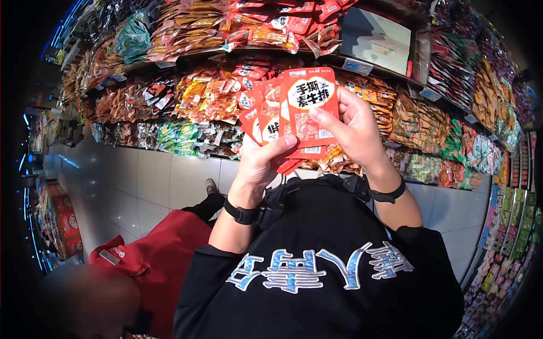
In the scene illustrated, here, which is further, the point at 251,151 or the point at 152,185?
the point at 152,185

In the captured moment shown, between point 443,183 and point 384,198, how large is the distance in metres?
1.07

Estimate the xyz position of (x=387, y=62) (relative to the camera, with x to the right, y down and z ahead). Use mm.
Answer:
(341, -346, 416)

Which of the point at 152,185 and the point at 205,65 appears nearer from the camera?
the point at 205,65

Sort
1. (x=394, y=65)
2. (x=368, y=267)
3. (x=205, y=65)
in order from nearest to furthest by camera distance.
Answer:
1. (x=368, y=267)
2. (x=394, y=65)
3. (x=205, y=65)

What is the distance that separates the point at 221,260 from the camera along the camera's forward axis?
292 millimetres

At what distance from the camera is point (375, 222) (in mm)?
297

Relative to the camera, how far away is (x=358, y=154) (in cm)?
21.5

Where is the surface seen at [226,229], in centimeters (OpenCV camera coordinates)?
(-10.8, 11.7, 30.9)

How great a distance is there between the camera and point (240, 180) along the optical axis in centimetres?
27.1

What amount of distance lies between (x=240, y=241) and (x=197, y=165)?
1.42 meters

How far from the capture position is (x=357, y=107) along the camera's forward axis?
20.3cm

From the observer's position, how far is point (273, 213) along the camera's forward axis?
310 mm

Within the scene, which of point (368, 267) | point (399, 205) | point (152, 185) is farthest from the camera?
point (152, 185)

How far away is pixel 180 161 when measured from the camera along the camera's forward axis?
1.52 metres

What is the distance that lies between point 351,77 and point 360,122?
1.448 feet

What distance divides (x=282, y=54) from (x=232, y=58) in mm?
179

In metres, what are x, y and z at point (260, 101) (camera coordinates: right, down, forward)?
(-0.031, -0.091, 0.223)

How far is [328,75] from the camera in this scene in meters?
0.20

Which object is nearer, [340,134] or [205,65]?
[340,134]

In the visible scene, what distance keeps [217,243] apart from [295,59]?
58.1 cm

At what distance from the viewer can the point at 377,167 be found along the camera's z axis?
221mm

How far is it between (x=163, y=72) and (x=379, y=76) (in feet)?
2.93
